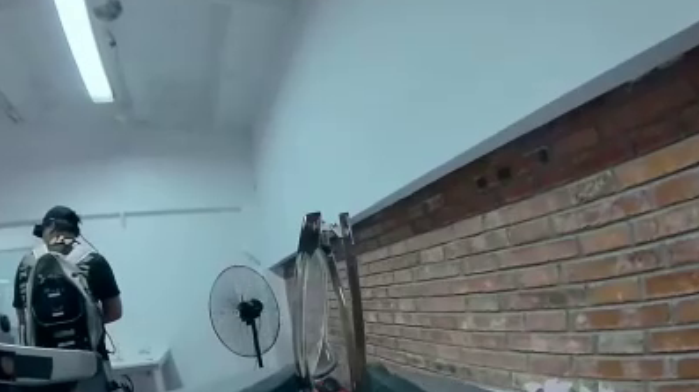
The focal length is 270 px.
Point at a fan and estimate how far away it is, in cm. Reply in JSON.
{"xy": [242, 322], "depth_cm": 225.9}
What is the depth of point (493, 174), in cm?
67.2
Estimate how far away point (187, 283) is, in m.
2.31
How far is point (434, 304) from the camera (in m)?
0.90
